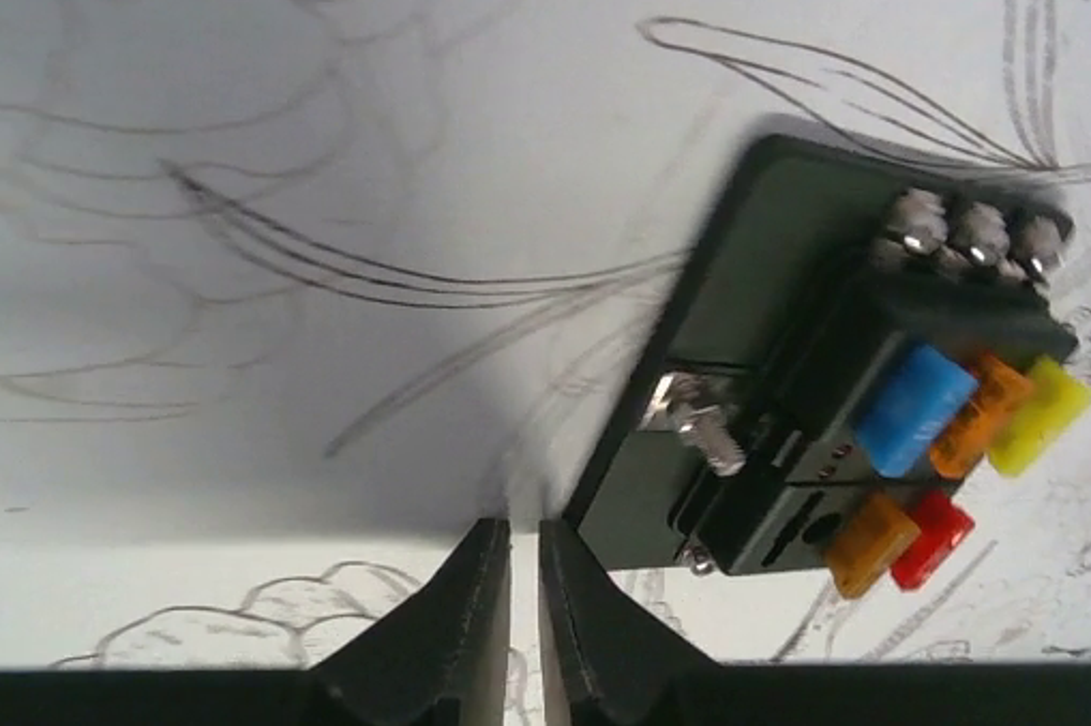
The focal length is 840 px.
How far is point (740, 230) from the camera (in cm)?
11.8
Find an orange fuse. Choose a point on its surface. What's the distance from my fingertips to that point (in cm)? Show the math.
Where the fingertips would meet: at (492, 534), depth ~ 15.0 cm
Orange fuse: at (1006, 388), depth ~ 12.6 cm
Forward = object depth - fingertip depth = 12.6 - 15.0 = -2.4 cm
Right of the fingertips ~ 7.9 cm
Down from the fingertips ~ -2.5 cm
Straight-line distance = sqrt(forward**2 + right**2 + down**2) = sqrt((-2.4)**2 + 7.9**2 + (-2.5)**2) = 8.6 cm
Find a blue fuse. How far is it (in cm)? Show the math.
Position in the image: (924, 392)
Opposite edges: (868, 460), (950, 361)
Apparent size = sqrt((950 - 868)**2 + (460 - 361)**2) = 129 px
Physical size ~ 1.9 cm
Distance = focal length * physical size / apparent size = 840 * 1.9 / 129 = 12.4 cm
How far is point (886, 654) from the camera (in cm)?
25.8
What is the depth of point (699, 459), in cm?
15.0
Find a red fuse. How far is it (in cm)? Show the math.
Position in the image: (944, 521)
Opposite edges: (891, 576), (954, 506)
Apparent size = sqrt((954 - 891)**2 + (576 - 506)**2) = 94 px
Physical size ~ 1.8 cm
Distance = focal length * physical size / apparent size = 840 * 1.8 / 94 = 16.1 cm
